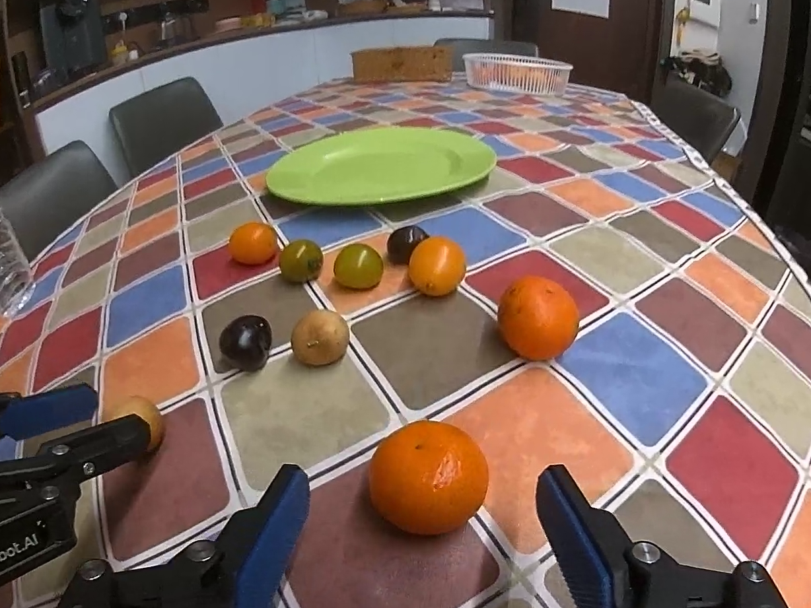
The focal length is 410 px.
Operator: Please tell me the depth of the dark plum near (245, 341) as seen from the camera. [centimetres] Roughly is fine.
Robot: 18 centimetres or so.
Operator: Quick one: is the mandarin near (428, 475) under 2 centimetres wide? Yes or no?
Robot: no
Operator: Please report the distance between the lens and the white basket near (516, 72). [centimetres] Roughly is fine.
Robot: About 71 centimetres from the camera.
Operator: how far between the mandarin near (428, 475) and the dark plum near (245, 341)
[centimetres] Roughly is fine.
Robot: Just about 12 centimetres.
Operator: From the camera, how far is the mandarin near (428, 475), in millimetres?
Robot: I'd estimate 120 millimetres.
